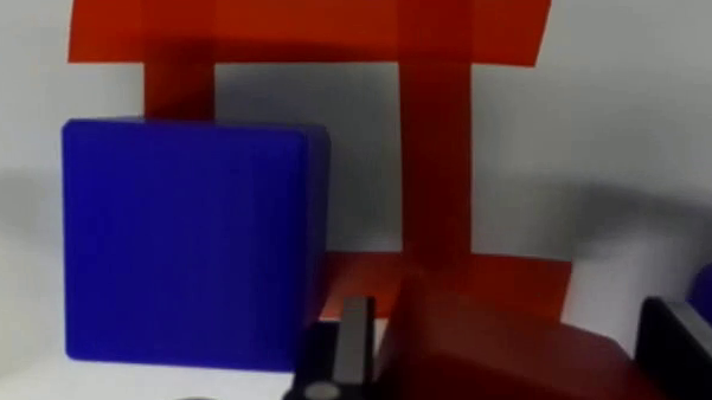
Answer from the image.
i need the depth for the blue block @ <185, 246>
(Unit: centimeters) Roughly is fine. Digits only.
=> 16
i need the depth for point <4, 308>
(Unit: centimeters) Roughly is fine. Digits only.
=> 22
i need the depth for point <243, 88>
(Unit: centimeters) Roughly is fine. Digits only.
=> 21
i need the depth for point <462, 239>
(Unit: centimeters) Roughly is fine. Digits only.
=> 21
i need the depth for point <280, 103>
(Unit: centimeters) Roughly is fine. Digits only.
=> 21
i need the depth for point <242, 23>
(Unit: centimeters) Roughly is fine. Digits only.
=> 21
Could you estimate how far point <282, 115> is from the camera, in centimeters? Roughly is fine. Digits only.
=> 21
